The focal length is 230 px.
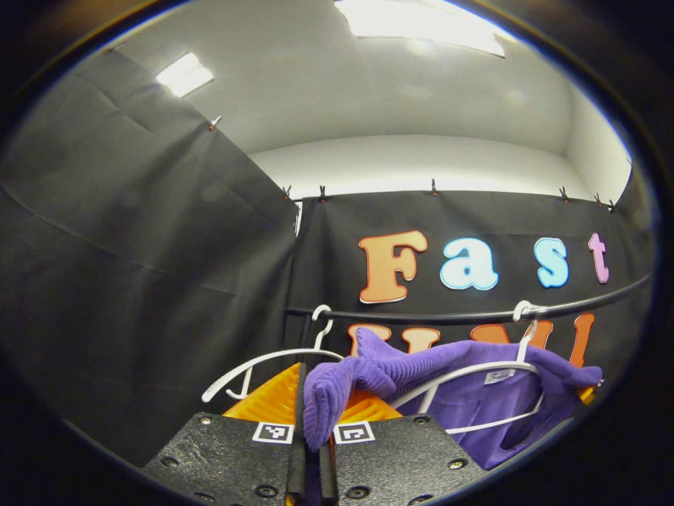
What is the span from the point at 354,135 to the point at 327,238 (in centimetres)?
179.0

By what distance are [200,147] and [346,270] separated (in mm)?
767

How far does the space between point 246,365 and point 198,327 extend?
0.410 metres

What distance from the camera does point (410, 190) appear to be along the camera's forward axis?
1.005 meters

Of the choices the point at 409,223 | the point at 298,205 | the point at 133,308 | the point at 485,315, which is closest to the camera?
the point at 485,315

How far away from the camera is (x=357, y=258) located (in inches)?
34.81

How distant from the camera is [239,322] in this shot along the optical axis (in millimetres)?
664

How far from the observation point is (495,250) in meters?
0.700

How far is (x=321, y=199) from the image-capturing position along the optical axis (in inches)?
45.14

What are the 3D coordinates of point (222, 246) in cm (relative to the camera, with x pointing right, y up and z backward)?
(-37.3, 2.6, -66.4)

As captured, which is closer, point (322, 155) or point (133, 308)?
point (133, 308)

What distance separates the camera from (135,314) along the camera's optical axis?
1.178 feet

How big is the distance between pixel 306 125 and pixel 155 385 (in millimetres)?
2522

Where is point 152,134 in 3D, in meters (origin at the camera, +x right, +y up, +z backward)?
(-0.552, 0.424, -0.413)

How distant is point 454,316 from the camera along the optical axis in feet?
0.842

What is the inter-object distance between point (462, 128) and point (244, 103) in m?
2.250

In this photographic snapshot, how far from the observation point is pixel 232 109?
1.664m

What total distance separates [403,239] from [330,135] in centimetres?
190.2

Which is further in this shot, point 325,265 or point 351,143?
point 351,143

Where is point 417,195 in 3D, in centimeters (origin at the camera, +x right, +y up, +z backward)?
(37.5, 30.1, -95.9)

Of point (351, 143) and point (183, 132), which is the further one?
point (351, 143)

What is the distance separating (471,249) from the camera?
0.737 metres

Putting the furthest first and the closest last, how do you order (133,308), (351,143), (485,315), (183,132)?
(351,143) → (183,132) → (133,308) → (485,315)
